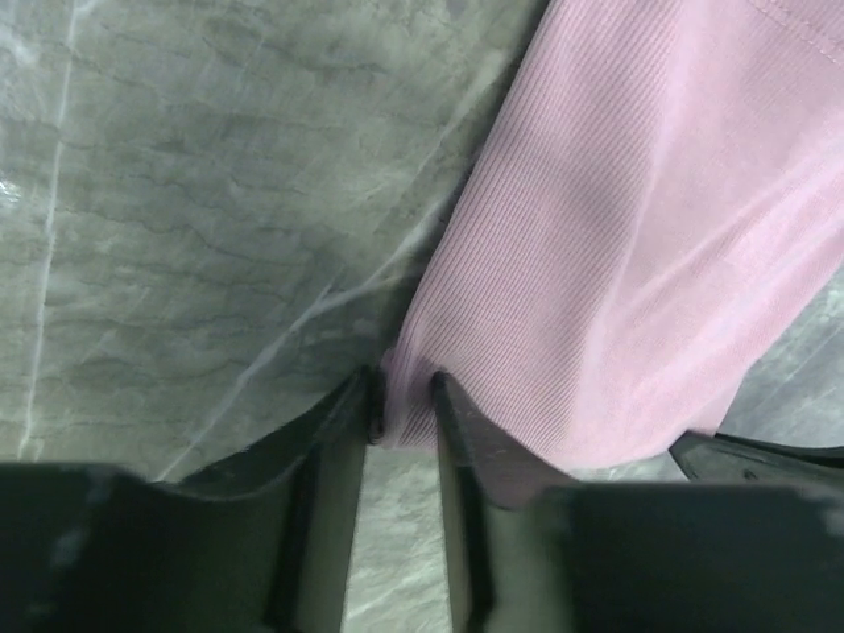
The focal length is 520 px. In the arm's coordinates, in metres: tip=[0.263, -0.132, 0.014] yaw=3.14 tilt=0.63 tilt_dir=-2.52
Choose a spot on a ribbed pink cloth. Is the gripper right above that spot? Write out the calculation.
Ribbed pink cloth: pixel (646, 227)
Where the gripper would land: (399, 381)
Offset right in the image ~ 0.080 m
Offset up in the image ~ 0.036 m
Image right, in the arm's axes = (cos(yaw), sin(yaw)) = (cos(3.14), sin(3.14)) = (-1.000, 0.002)
Image up, in the arm's axes = (-sin(yaw), cos(yaw)) = (-0.002, -1.000)
Move = offset right * image right + offset up * image up = 0.080 * (-1.000, 0.002) + 0.036 * (-0.002, -1.000) = (-0.080, -0.036) m
Target = tip + move = (0.263, -0.132) + (-0.080, -0.036) = (0.183, -0.168) m
Distance to move = sqrt((-0.080)**2 + (-0.036)**2) = 0.088 m
Lined up (within 0.02 m)? 0.088 >= 0.02, so no
